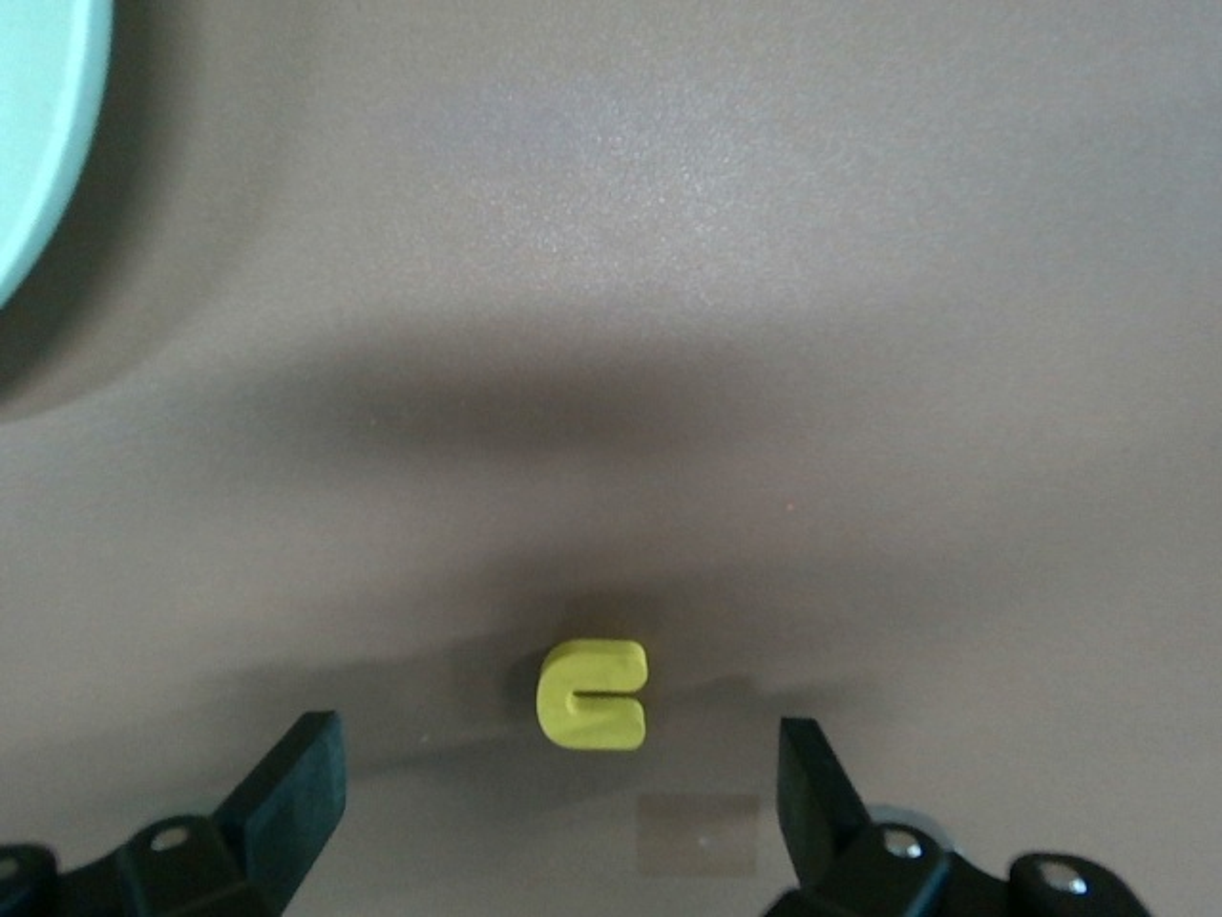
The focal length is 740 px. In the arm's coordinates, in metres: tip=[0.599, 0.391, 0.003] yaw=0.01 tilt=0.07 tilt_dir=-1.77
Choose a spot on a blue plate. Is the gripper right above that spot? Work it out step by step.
Blue plate: pixel (52, 39)
Spot straight below the gripper: (567, 730)
Offset right in the picture: about -0.087 m
Offset up in the picture: about 0.140 m
Picture right, in the arm's axes = (cos(yaw), sin(yaw)) = (cos(0.01), sin(0.01)) = (1.000, 0.010)
Picture up, in the arm's axes = (-sin(yaw), cos(yaw)) = (-0.010, 1.000)
Move = offset right * picture right + offset up * picture up = -0.087 * (1.000, 0.010) + 0.140 * (-0.010, 1.000) = (-0.088, 0.139) m
Target = tip + move = (0.599, 0.391) + (-0.088, 0.139) = (0.511, 0.530) m
Distance to move = sqrt((-0.088)^2 + 0.139^2) = 0.165 m
Lined up (within 0.02 m)? 0.165 >= 0.02, so no
